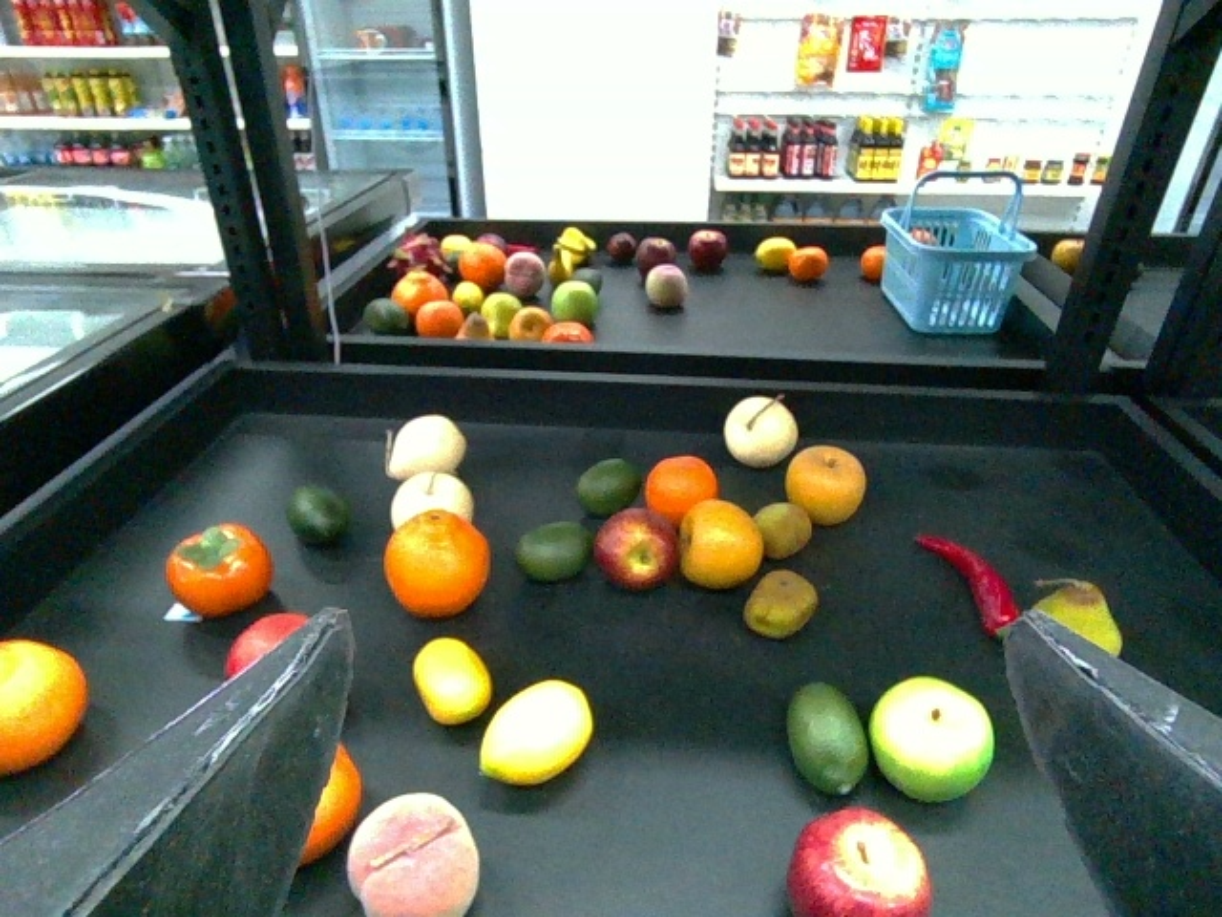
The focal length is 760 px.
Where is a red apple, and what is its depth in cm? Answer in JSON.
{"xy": [856, 868], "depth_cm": 45.0}
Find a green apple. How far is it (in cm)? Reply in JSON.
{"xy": [928, 736], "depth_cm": 55.2}
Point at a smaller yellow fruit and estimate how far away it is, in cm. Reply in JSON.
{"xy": [453, 679], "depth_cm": 60.4}
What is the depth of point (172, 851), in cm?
6.5
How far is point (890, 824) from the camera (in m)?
0.48
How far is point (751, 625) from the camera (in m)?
0.71
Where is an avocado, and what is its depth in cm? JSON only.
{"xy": [827, 736], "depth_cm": 56.5}
